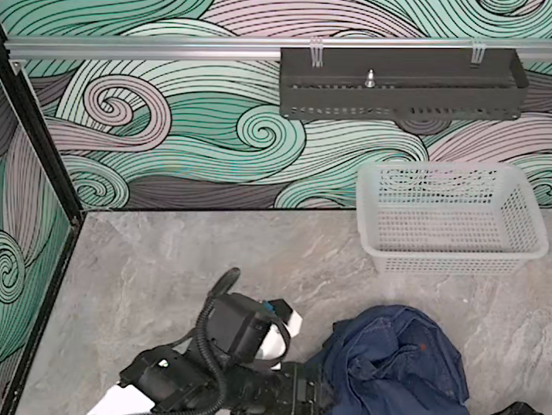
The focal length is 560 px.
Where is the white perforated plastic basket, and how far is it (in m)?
(415, 217), 1.239 m
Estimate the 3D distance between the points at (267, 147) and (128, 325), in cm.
45.4
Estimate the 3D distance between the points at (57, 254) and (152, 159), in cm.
30.0
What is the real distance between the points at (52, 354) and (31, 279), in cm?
18.7
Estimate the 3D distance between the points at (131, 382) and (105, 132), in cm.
76.2
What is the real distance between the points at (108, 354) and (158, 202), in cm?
39.8
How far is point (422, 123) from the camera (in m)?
1.140
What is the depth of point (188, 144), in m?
1.165
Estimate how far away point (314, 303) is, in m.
1.088
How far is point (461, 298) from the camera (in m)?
1.103
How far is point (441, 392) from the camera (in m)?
0.904
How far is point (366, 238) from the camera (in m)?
1.072
